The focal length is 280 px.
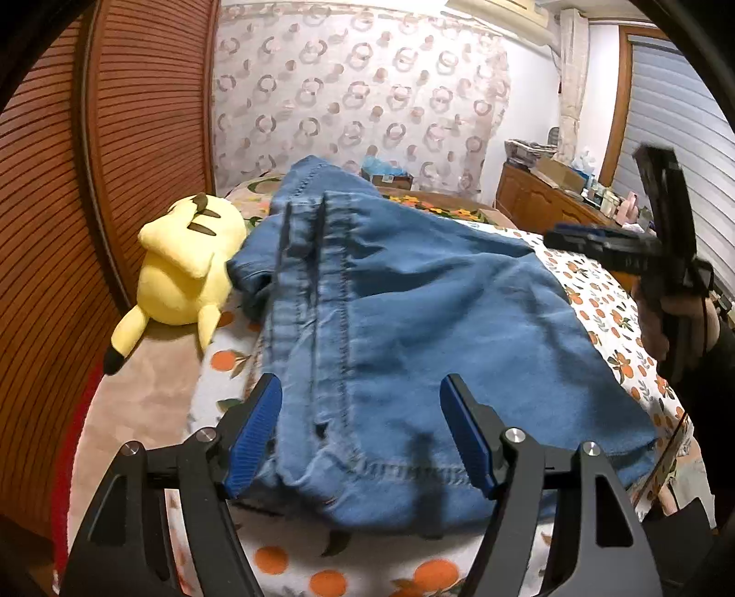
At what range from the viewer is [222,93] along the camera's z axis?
1337 mm

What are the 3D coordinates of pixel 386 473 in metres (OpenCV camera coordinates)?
(0.011, 0.065, 0.099)

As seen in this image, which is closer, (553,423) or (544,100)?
(553,423)

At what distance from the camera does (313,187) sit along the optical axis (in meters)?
0.326

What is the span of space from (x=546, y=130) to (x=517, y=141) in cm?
37.5

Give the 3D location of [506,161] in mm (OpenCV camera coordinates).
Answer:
(1154, -1157, 1807)

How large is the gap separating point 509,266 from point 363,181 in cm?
25.3

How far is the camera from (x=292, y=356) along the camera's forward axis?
0.138 meters

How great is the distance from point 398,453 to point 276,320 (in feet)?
0.304

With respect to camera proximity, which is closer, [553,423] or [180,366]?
[553,423]

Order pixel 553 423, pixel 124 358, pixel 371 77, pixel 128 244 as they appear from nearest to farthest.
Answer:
pixel 553 423
pixel 124 358
pixel 128 244
pixel 371 77

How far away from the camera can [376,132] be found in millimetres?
1655

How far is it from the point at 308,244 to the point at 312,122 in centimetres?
186.2

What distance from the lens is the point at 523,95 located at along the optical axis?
1.439m

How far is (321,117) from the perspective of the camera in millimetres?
1554

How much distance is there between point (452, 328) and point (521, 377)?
0.048 m

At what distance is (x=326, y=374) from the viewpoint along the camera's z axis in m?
0.127

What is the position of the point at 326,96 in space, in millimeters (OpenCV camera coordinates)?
(-210, -1381, 1465)

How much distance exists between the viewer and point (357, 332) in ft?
0.458

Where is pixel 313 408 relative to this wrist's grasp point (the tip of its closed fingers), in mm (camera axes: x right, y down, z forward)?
(-19, 8, -14)

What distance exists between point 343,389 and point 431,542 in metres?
0.099

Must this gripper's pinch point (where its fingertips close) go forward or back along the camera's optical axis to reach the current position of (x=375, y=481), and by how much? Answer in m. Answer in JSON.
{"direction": "back", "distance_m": 0.034}

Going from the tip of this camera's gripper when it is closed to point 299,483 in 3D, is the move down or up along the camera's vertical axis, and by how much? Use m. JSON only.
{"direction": "down", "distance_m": 0.024}

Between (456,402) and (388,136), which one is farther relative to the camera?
(388,136)

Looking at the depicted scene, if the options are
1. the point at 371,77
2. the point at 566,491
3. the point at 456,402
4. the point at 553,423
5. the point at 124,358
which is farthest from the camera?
the point at 371,77

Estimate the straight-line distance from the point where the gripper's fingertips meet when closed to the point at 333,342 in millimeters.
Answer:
23

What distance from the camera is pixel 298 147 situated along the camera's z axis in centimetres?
166.9
